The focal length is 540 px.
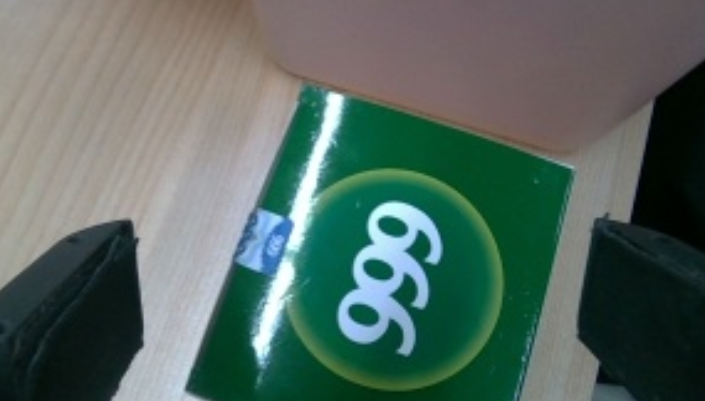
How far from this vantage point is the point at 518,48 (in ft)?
0.687

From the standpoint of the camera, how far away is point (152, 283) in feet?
0.765

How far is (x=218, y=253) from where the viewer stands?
0.241 metres

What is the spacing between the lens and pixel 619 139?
281 millimetres

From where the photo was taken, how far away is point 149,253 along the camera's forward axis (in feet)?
0.786

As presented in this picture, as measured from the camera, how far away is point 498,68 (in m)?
0.224

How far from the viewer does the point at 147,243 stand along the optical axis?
0.242m

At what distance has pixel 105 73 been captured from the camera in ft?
0.875
